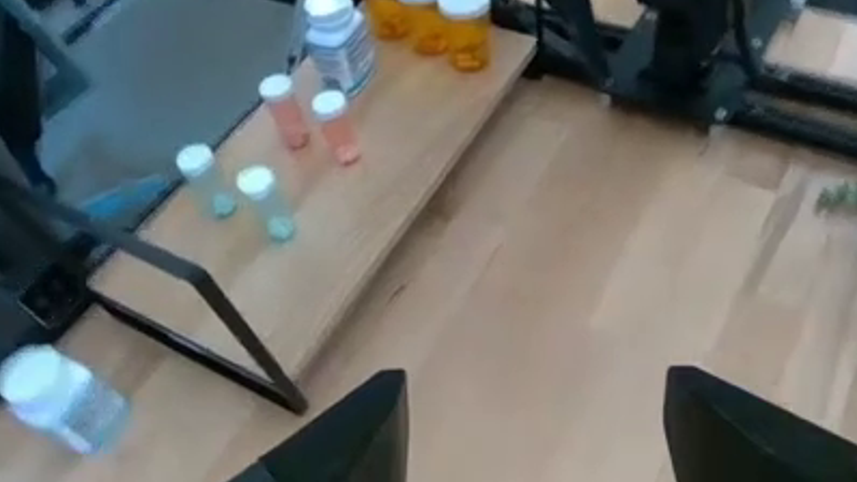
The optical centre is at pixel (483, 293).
xyz of the white bottle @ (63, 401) relative to the camera, in m, axes x right, y down, z forward.

(-0.281, 0.080, 0.464)

